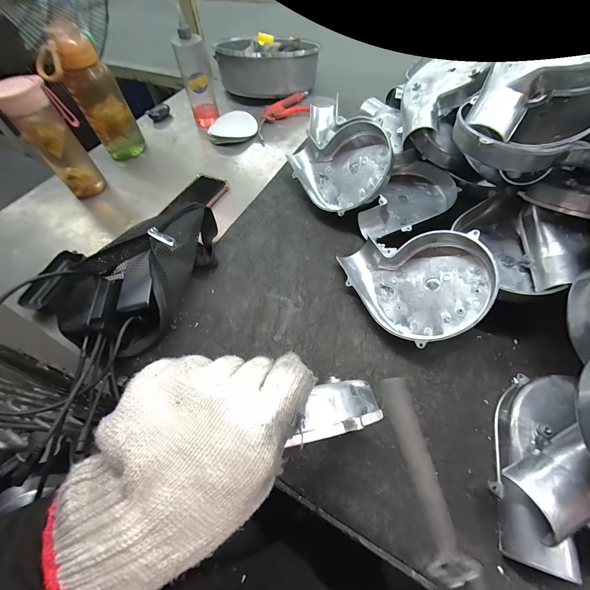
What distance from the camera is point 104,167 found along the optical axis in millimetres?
612

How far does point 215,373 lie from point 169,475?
50mm

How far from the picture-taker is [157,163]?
26.17 inches

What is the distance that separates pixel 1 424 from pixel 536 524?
0.49 m

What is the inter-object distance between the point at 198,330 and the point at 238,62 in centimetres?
70.2

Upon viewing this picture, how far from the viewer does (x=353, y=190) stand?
491mm

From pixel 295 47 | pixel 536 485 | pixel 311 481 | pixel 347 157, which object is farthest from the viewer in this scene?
pixel 295 47

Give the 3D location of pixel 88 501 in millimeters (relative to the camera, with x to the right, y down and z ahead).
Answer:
(-96, 96, 131)

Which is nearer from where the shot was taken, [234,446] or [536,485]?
[234,446]

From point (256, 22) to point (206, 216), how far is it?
1.34 meters

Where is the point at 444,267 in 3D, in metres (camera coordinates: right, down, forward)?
(0.199, -0.037, 0.376)

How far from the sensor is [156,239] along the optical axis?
402 mm

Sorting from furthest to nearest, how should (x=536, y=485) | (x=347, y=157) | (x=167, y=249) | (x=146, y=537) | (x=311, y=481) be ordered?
(x=347, y=157) > (x=167, y=249) > (x=311, y=481) > (x=536, y=485) > (x=146, y=537)

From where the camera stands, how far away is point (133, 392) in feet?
0.48

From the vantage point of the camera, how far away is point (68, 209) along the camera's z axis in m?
0.60

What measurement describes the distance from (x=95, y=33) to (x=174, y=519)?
1.42 meters

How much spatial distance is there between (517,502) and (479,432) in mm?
65

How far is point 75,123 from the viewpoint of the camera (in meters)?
0.55

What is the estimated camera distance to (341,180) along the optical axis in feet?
1.67

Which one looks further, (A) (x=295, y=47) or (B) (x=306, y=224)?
(A) (x=295, y=47)

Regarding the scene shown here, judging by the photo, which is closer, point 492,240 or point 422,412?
point 422,412

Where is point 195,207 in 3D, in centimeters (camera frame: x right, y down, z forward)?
(-16.2, -14.3, 46.2)

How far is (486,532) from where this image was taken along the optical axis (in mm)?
277
